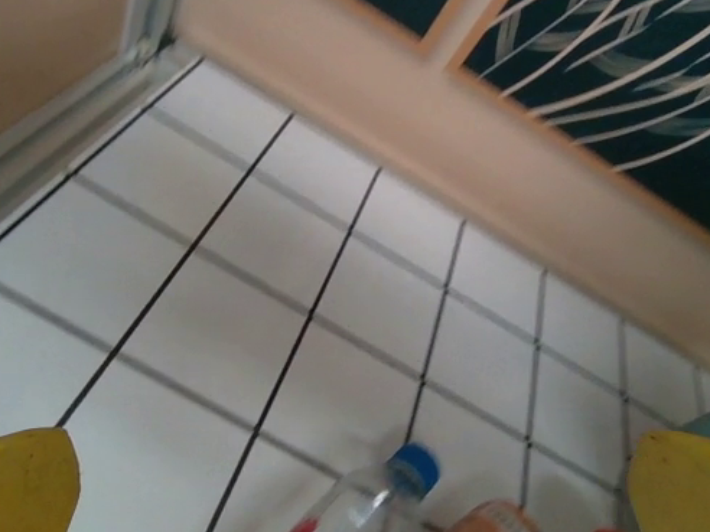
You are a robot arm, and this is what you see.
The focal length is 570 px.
Operator: Figure out whether the surface at (x=3, y=518) or the surface at (x=175, y=130) is nearer the camera.
Robot: That's the surface at (x=3, y=518).
Operator: Figure out whether the surface at (x=158, y=433) or the surface at (x=222, y=26) is nearer the camera.
Robot: That's the surface at (x=158, y=433).
Operator: Figure out whether the surface at (x=78, y=216) or the surface at (x=94, y=434) is nearer the camera.
Robot: That's the surface at (x=94, y=434).
Operator: Quick one: depth of the surface at (x=33, y=404)? Give it in millimeters.
Robot: Somewhere near 309 millimeters.
Operator: Measure the straight-line distance from the surface at (x=94, y=434) to the surface at (x=222, y=26). Give it in millimeters.
Robot: Somewhere around 410 millimeters.
